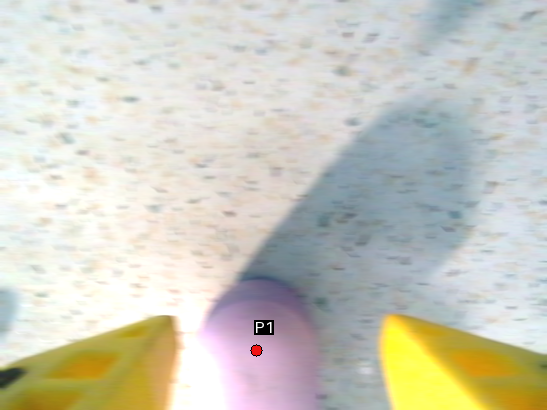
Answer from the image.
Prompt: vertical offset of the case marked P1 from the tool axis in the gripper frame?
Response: Down by 8mm.

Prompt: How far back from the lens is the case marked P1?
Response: Around 98mm.

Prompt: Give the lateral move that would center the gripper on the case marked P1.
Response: Left by 7mm.

